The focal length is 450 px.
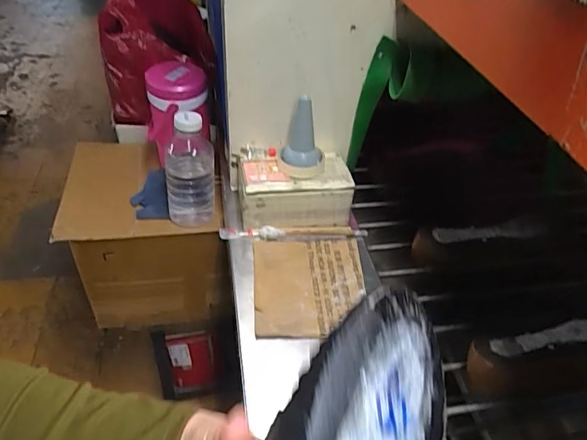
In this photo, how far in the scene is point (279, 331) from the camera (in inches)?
25.30

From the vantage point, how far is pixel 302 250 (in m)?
0.775

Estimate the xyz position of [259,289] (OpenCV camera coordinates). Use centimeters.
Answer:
(-5.4, 10.8, 70.8)

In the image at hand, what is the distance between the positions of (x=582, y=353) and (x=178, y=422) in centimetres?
58.1

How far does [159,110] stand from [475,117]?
684mm

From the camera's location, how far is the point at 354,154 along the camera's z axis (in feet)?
3.348

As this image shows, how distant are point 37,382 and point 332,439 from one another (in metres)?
0.237

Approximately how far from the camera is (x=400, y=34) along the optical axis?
732 millimetres

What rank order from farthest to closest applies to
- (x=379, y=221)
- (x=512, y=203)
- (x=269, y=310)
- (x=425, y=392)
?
(x=512, y=203), (x=379, y=221), (x=269, y=310), (x=425, y=392)

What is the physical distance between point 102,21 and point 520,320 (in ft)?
3.818

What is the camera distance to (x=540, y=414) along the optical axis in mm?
833

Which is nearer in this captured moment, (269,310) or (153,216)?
(269,310)

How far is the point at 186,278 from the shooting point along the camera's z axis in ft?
3.412

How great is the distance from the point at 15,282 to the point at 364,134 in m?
1.525

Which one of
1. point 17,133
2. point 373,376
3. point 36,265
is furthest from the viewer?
point 17,133

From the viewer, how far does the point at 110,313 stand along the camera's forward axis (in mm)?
1073

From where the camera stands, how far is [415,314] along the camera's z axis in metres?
0.291

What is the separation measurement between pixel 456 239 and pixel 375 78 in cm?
32.8

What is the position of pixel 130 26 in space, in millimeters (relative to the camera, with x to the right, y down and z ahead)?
(-390, -466, 1097)

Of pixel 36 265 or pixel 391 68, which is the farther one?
pixel 36 265

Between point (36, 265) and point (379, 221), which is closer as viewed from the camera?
point (379, 221)

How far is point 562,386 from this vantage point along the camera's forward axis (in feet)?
2.100

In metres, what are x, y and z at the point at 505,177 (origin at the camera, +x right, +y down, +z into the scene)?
(0.536, -0.108, 1.122)
